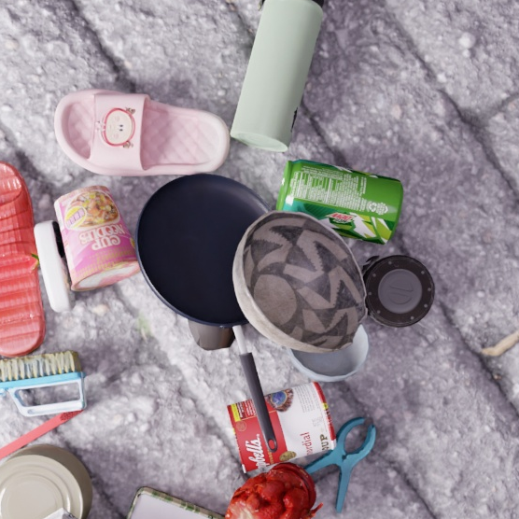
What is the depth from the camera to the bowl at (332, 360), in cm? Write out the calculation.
Edges: (294, 366), (368, 339)
True span parallel to the image plane: about 9.9 cm
Span in the image = sqrt((368 - 294)^2 + (366 - 339)^2) = 79 px
Focal length: about 860 px
Depth = focal length * true span / span in the image = 860 * 9.9 / 79 = 107.8 cm
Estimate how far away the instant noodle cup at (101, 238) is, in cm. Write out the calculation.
Edges: (84, 187), (106, 286)
True span parallel to the image plane: about 12.5 cm
Span in the image = sqrt((106 - 84)^2 + (286 - 187)^2) = 101 px
Depth = focal length * true span / span in the image = 860 * 12.5 / 101 = 106.4 cm
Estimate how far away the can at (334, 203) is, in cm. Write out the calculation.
Edges: (280, 188), (400, 214)
True span parallel to the image plane: about 15.3 cm
Span in the image = sqrt((400 - 280)^2 + (214 - 188)^2) = 123 px
Depth = focal length * true span / span in the image = 860 * 15.3 / 123 = 107.0 cm
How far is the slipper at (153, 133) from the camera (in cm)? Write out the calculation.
Edges: (53, 126), (229, 147)
True span parallel to the image plane: about 22.1 cm
Span in the image = sqrt((229 - 53)^2 + (147 - 126)^2) = 177 px
Depth = focal length * true span / span in the image = 860 * 22.1 / 177 = 107.4 cm
